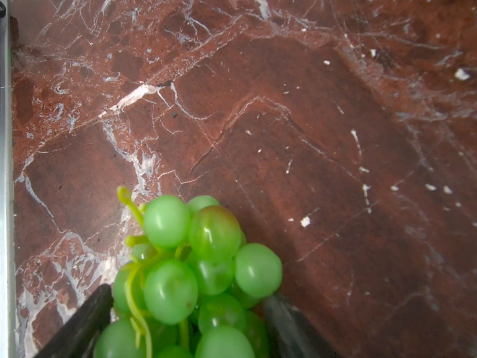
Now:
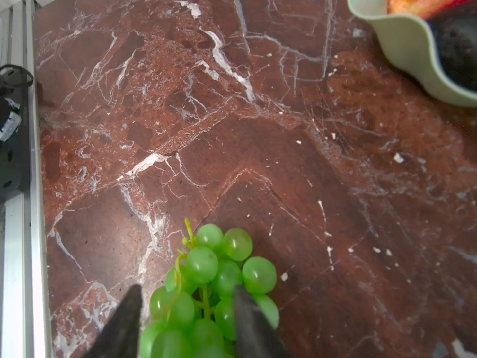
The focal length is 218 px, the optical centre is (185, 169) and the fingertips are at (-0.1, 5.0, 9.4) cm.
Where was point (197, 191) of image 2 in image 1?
[195, 124]
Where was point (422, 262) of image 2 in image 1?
out of view
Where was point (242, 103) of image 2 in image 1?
[255, 22]
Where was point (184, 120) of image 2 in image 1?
[181, 45]
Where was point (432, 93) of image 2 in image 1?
out of view
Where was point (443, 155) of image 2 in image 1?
out of view
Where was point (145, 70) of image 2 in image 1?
out of view
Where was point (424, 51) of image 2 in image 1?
out of view
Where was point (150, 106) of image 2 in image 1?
[141, 32]
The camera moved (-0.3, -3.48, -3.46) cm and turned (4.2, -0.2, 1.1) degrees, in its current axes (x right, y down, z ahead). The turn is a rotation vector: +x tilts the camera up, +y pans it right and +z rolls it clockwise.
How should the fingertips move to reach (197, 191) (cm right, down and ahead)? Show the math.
Same point in image 1: (195, 124)
Lens distortion: small, but non-square pixels can throw off triangulation
Depth ≈ 18.5 cm
Right of the camera ≈ 1.0 cm
Down from the camera ≈ 1.7 cm
From the fingertips = (right, down, depth) - fingertips = (1.0, 1.7, 18.5) - (-0.1, 5.0, 9.4) = (1.1, -3.3, 9.1) cm
Between the fingers? no
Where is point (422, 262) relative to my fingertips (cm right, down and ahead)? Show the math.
Same point in image 1: out of view, so can't triangulate
Depth ≈ 13.1 cm
Right of the camera ≈ 14.3 cm
Down from the camera ≈ 5.2 cm
From the fingertips = (right, down, depth) - fingertips = (14.3, 5.2, 13.1) - (-0.1, 5.0, 9.4) = (14.4, 0.2, 3.7) cm
Between the fingers? no
